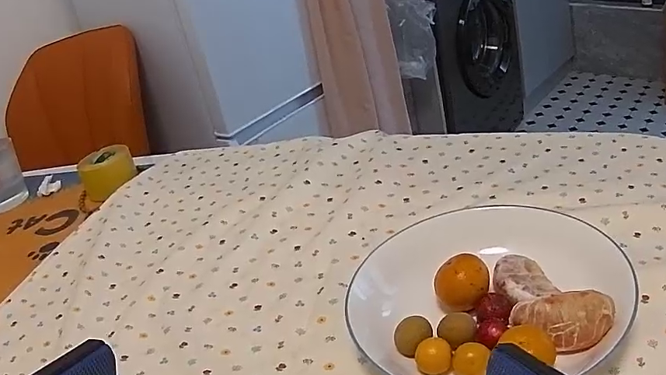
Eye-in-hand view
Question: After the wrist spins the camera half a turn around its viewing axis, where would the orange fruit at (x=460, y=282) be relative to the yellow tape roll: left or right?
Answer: Left.

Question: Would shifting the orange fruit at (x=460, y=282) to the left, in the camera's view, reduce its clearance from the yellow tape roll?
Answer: Yes.

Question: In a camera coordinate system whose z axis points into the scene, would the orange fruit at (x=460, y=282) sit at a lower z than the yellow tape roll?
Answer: Yes.

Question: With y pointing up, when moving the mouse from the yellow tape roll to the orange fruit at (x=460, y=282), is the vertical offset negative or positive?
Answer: Negative.

